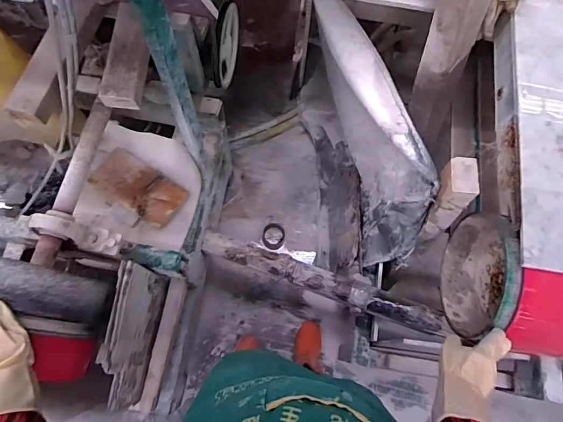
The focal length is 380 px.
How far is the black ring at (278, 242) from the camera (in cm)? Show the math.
Opposite edges: (273, 223), (273, 250)
Real span: about 10.1 cm
Apparent span = 250 - 223 = 27 px
Depth = focal length * real span / apparent span = 380 * 10.1 / 27 = 142.1 cm
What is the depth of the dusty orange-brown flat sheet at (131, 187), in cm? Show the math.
Opposite edges: (102, 160), (173, 216)
Real span: about 23.9 cm
Apparent span = sqrt((173 - 102)^2 + (216 - 160)^2) = 90 px
Depth = focal length * real span / apparent span = 380 * 23.9 / 90 = 100.9 cm
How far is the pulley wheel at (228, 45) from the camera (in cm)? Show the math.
Opposite edges: (229, 1), (224, 89)
Real span: about 23.5 cm
Apparent span = sqrt((229 - 224)^2 + (89 - 1)^2) = 88 px
Depth = focal length * real span / apparent span = 380 * 23.5 / 88 = 101.5 cm
